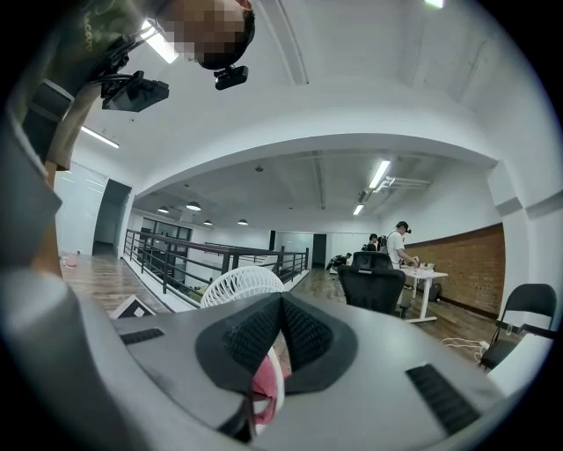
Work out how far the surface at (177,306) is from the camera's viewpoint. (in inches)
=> It's roughly 52.4 inches from the lens.
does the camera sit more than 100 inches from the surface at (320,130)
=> no
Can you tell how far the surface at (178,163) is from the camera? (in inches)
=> Its depth is about 79.0 inches.
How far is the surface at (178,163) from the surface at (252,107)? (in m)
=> 1.695 meters or so.
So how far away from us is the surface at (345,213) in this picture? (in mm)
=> I'd say 5214 millimeters.
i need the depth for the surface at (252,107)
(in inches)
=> The camera is 61.9 inches from the surface at (252,107).
